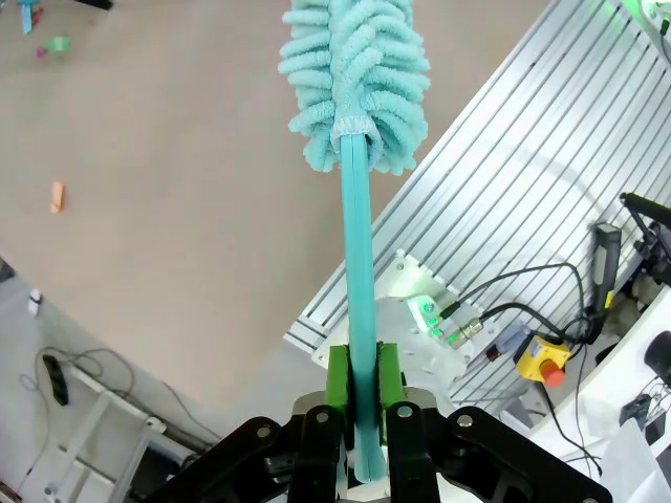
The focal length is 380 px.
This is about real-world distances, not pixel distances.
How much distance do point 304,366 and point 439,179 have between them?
115.2 cm

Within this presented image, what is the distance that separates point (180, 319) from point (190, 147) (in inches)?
8.54

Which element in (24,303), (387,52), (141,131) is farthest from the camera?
(24,303)

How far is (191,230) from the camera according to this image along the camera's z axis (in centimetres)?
41.0

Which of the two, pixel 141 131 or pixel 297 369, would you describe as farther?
pixel 297 369

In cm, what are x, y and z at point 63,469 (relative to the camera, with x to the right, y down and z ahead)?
(-123.6, 94.3, 117.9)

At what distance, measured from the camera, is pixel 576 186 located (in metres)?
0.54

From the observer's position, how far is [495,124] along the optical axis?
1.651ft

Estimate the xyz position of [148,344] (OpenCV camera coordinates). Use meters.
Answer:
(-0.265, 0.118, 0.471)

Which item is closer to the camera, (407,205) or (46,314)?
(407,205)

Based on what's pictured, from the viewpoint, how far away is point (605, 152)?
51.3cm

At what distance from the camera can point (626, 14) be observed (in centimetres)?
41.6

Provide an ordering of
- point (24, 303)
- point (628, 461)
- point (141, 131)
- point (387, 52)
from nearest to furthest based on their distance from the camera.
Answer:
point (387, 52) → point (141, 131) → point (628, 461) → point (24, 303)

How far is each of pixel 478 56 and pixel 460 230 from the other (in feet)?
0.92

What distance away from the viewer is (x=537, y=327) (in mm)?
621

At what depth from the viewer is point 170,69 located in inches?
13.41

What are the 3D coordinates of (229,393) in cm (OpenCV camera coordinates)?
(-15.9, 19.2, 50.4)

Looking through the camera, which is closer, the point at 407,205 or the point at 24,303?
the point at 407,205

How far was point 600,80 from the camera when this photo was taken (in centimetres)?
46.9

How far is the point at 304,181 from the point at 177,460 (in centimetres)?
179.8

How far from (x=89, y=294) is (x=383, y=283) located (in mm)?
432

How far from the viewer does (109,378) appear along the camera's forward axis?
1.61 meters

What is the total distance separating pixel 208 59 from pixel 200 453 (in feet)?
6.65
